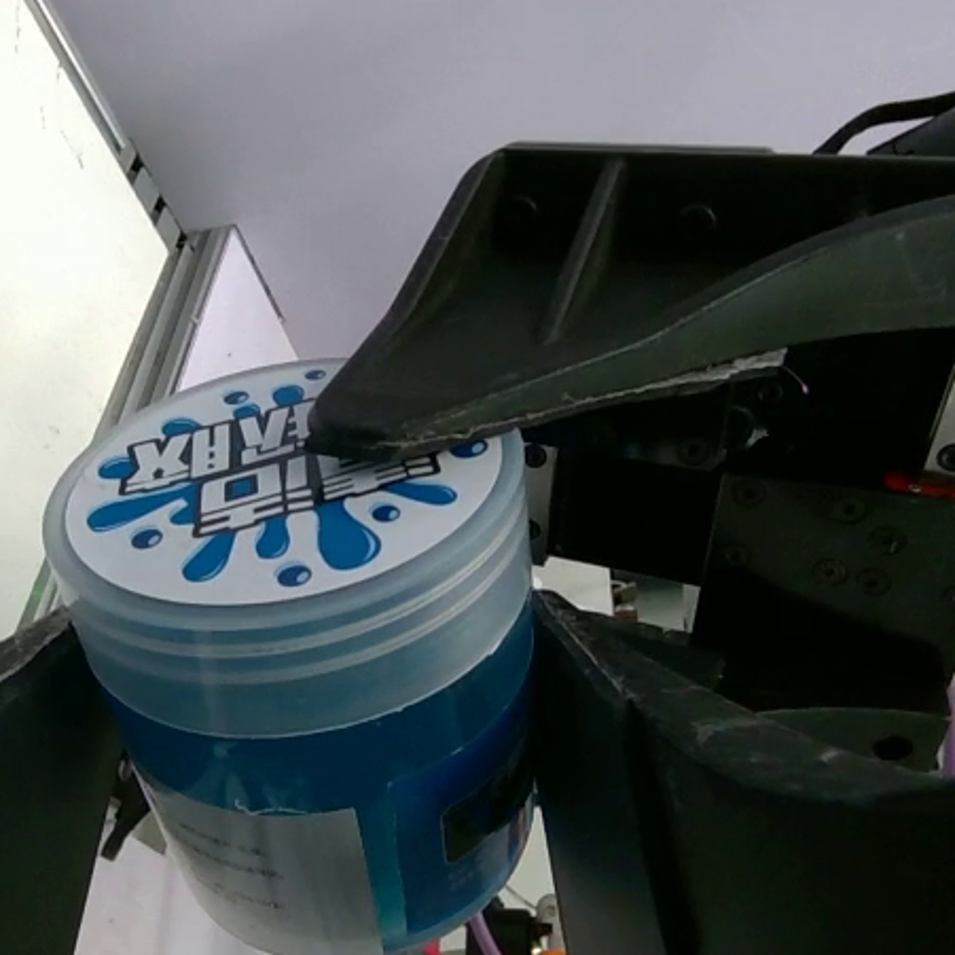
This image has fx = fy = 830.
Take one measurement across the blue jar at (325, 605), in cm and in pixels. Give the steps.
Real span ≈ 8.9 cm
Edge pixels: (237, 377), (450, 928)
Span in pixels = √((450 − 237)² + (928 − 377)²) = 591 px
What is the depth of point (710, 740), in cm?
7.8
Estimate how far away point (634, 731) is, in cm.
8.6
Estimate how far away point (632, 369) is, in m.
0.11
